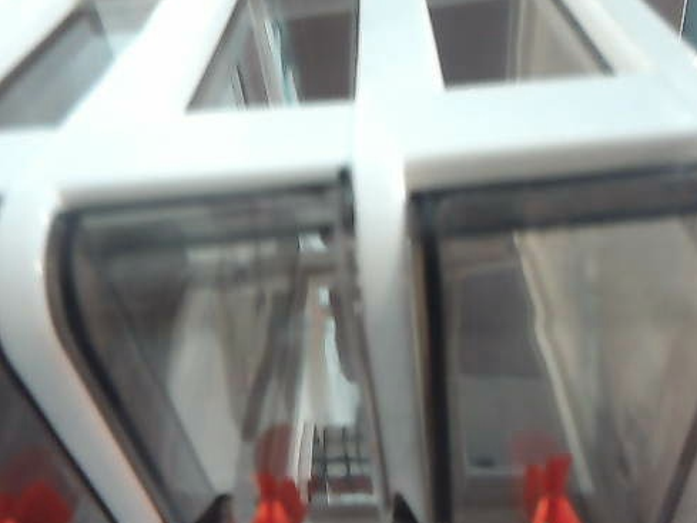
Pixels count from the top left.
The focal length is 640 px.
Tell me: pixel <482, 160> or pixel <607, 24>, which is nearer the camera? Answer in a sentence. In this photo, of pixel <482, 160> and pixel <607, 24>, the one closer to the camera is pixel <482, 160>.
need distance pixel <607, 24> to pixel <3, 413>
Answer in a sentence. From pixel <607, 24> to pixel <3, 413> it is 125 mm.
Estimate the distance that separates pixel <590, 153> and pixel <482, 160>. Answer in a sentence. The distance from pixel <590, 153> to pixel <482, 160> is 15 mm.
